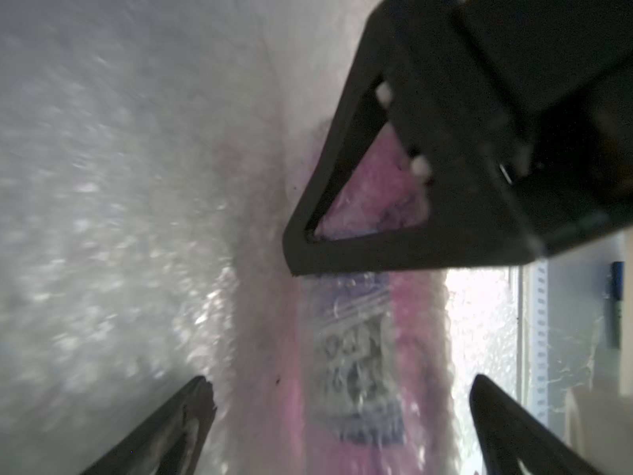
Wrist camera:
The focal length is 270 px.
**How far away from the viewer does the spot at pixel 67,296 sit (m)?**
Roughly 0.098 meters.

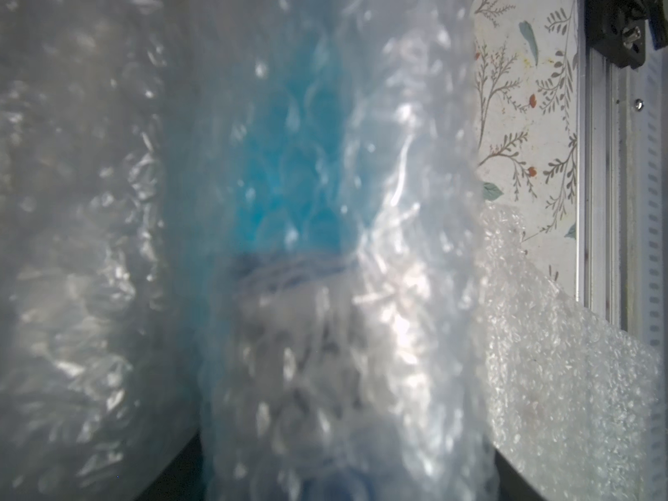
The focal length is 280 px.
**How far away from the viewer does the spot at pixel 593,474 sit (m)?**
Roughly 0.184 meters.

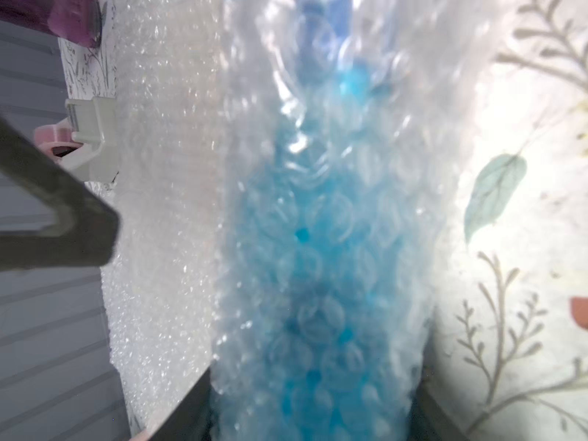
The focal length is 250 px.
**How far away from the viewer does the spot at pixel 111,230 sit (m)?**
Roughly 0.086 meters.

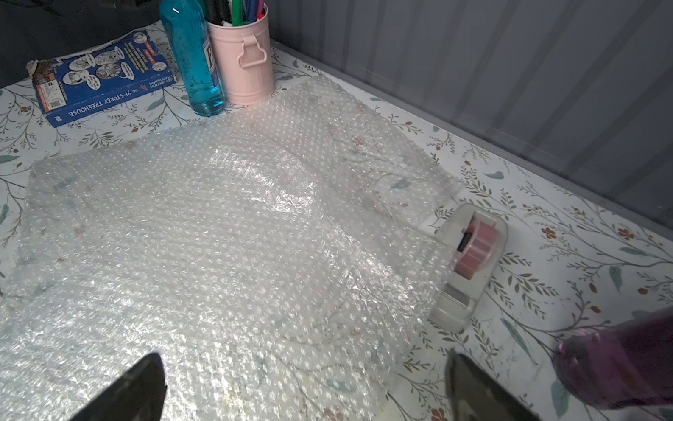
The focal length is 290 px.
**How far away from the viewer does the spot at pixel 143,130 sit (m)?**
Roughly 0.406 meters.

